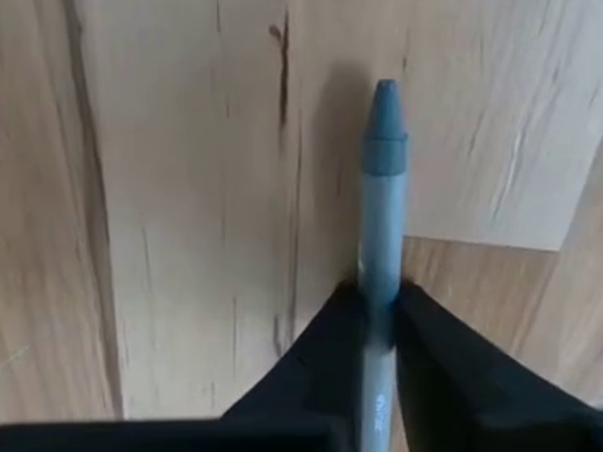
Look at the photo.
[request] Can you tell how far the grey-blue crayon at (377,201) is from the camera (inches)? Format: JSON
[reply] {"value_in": 3}
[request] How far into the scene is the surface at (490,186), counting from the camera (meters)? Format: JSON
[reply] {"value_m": 0.09}
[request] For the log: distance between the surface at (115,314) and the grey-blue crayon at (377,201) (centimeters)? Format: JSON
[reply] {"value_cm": 5}
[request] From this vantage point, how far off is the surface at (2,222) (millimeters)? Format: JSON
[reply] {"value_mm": 94}
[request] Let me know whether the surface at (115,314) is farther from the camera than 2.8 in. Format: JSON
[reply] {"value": true}
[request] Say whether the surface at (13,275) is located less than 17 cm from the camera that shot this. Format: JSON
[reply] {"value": true}
